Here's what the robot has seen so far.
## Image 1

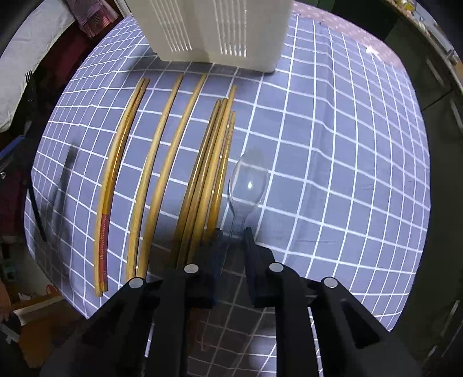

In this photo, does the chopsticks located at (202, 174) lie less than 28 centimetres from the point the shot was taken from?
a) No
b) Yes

b)

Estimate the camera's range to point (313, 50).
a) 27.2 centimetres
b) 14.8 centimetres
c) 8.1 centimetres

b)

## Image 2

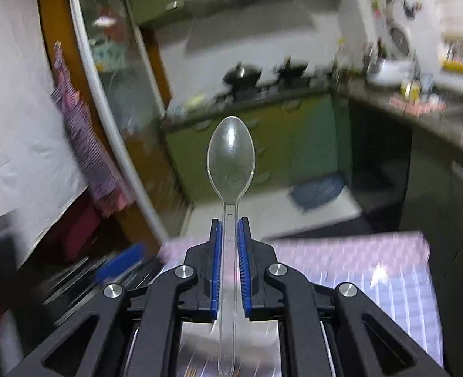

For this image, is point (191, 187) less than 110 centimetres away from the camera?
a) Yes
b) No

b)

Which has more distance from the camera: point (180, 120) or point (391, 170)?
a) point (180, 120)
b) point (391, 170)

a)

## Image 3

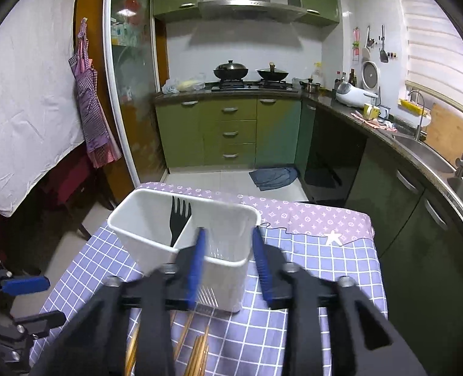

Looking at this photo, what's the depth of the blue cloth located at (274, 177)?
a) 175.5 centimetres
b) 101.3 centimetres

a)

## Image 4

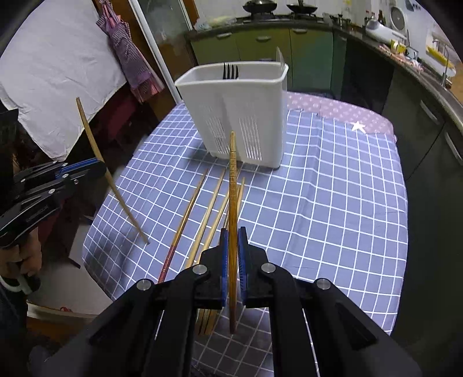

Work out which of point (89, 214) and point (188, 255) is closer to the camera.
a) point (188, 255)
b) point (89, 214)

a)

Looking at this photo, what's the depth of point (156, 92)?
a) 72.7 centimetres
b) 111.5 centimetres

b)

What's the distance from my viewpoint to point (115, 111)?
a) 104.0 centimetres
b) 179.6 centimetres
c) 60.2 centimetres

a)

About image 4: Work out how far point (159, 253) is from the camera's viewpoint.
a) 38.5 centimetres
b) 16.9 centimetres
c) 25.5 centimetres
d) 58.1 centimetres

c)

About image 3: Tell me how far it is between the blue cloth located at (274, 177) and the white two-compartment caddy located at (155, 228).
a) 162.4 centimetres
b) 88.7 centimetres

a)

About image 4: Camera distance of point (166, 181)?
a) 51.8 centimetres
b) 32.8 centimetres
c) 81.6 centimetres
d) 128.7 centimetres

b)

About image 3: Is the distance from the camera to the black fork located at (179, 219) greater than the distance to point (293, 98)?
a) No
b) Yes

a)

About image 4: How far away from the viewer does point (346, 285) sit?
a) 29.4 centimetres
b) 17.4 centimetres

b)

